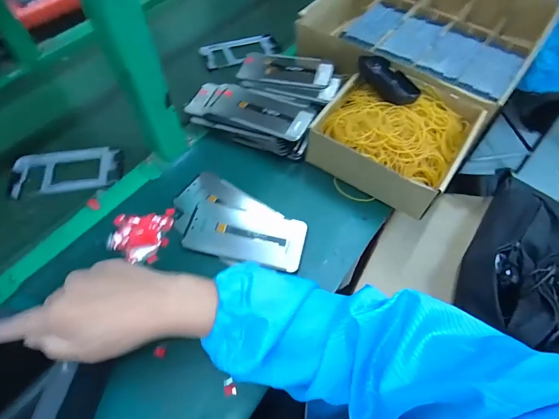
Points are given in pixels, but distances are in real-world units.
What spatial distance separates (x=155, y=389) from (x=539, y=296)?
0.460 m

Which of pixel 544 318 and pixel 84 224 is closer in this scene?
pixel 544 318

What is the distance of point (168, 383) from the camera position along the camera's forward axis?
356mm

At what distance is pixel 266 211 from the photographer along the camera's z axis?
465 mm

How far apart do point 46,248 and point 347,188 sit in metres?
0.420

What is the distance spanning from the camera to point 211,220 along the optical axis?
1.490 feet

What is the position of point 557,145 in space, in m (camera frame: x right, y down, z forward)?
(1.362, -0.312, 1.619)

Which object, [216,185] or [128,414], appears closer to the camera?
[128,414]

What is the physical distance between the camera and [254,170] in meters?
0.521

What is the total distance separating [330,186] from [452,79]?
253mm

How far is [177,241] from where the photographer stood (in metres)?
0.440

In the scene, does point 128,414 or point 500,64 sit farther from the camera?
point 500,64

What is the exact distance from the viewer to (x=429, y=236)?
0.511 meters

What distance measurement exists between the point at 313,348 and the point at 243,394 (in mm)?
108

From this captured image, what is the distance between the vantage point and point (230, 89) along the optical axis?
0.543m

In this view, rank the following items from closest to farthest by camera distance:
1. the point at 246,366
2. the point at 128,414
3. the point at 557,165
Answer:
1. the point at 246,366
2. the point at 128,414
3. the point at 557,165

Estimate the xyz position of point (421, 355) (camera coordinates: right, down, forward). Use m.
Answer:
(0.120, 0.124, 0.281)

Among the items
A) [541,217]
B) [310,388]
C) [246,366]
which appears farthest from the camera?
[541,217]

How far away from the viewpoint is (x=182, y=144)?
0.504m

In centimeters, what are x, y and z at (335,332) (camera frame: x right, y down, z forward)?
(5.0, 11.1, 29.7)

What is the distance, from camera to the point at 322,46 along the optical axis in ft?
1.834

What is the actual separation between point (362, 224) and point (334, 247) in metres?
0.053

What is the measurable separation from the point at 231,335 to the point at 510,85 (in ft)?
1.740
